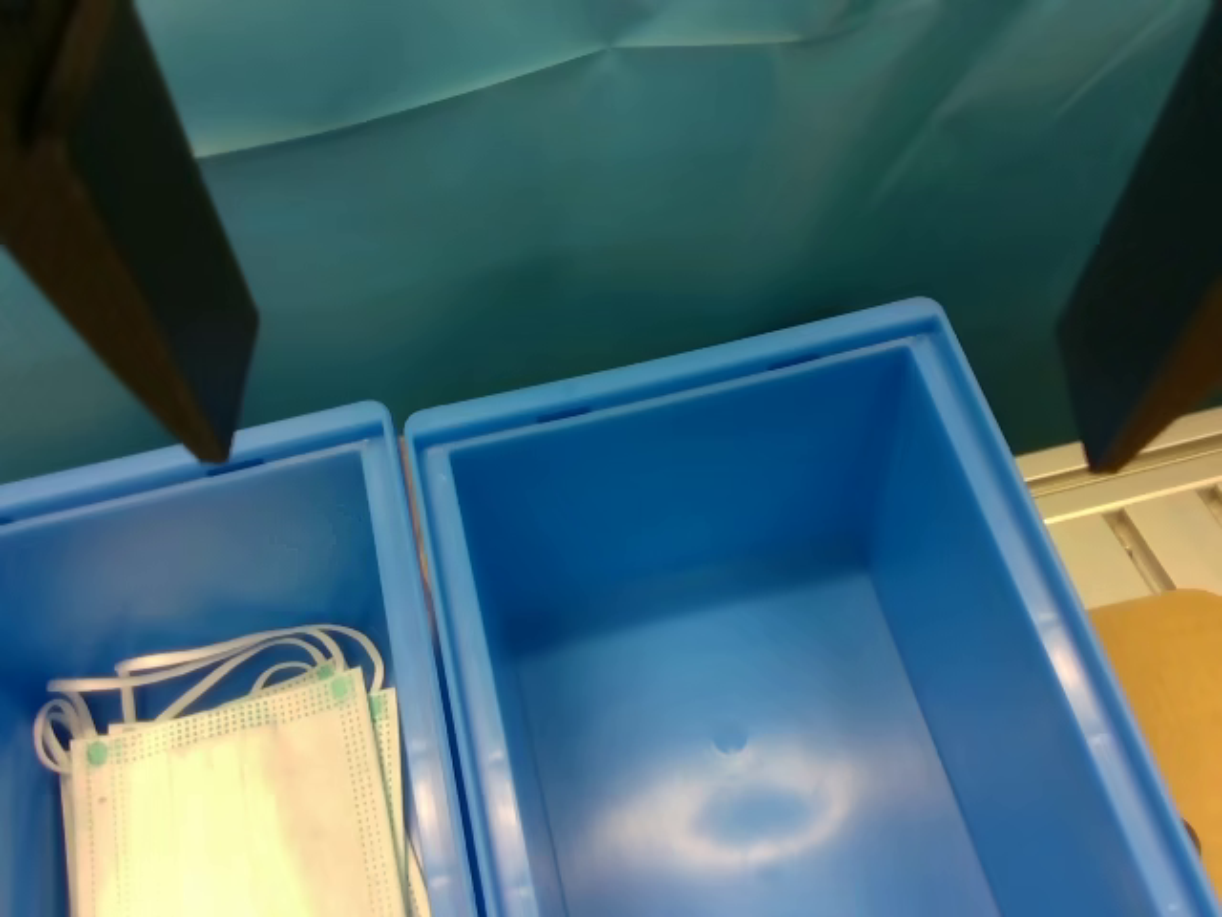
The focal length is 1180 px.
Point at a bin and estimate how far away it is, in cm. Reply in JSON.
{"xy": [774, 667], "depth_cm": 40.7}
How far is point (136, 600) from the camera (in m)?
0.35
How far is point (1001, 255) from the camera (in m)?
0.56
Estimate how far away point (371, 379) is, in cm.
52.1
